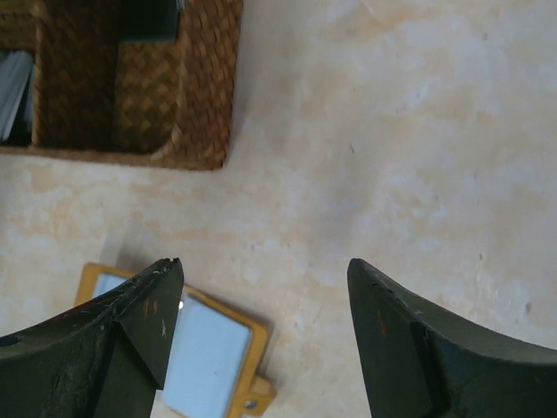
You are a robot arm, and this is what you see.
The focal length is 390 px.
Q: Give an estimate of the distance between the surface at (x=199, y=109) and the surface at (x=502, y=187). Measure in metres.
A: 0.20 m
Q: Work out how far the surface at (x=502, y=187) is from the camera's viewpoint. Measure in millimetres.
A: It's about 258 mm away.
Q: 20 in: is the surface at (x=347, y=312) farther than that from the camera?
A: no
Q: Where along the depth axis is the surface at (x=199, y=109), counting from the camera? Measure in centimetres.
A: Roughly 25 cm from the viewpoint.
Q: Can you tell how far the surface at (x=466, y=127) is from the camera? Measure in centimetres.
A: It's roughly 26 cm from the lens.
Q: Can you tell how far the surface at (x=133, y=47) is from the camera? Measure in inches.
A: Estimated at 13 in.
